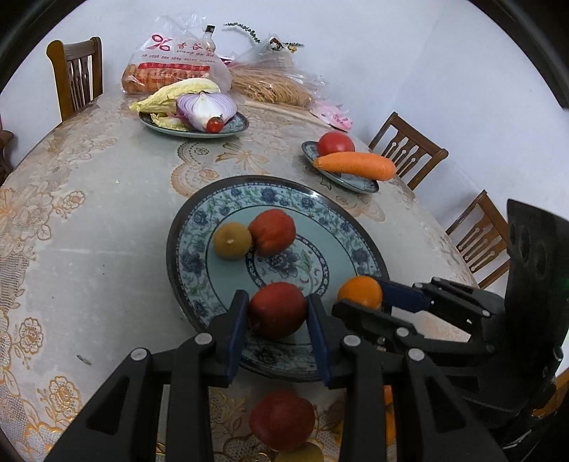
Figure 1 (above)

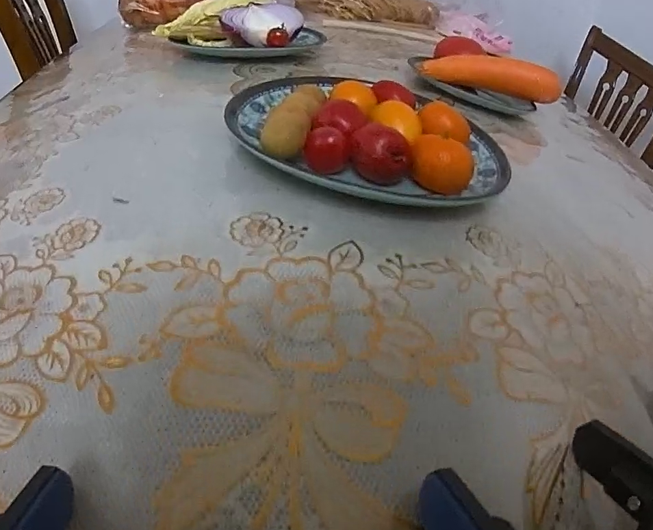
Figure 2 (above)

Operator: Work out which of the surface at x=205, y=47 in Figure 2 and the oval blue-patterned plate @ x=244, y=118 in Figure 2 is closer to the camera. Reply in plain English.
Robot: It's the oval blue-patterned plate @ x=244, y=118 in Figure 2.
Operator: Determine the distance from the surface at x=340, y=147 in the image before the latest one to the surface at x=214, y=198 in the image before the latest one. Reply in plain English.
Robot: Just about 0.236 meters.
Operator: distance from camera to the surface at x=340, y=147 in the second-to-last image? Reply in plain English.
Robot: 0.308 meters, roughly.
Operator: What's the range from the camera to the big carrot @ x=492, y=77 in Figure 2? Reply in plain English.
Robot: The big carrot @ x=492, y=77 in Figure 2 sits about 0.370 meters away.
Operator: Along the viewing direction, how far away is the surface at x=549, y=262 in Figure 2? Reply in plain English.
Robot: Depth: 0.210 meters.
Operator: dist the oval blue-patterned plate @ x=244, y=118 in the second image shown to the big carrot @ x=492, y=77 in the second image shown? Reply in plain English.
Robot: Estimated: 0.271 meters.
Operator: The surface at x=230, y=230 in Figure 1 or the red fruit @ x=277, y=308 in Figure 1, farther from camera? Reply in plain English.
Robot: It's the surface at x=230, y=230 in Figure 1.
